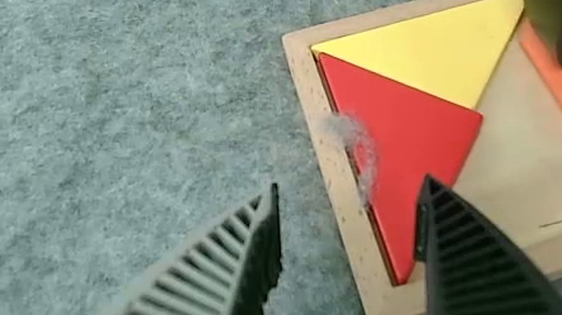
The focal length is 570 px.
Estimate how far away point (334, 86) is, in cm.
21.7
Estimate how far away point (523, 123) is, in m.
0.21
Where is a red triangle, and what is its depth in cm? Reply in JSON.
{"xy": [423, 134], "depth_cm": 20.2}
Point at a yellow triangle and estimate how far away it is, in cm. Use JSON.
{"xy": [444, 52], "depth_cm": 22.3}
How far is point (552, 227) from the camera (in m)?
0.19
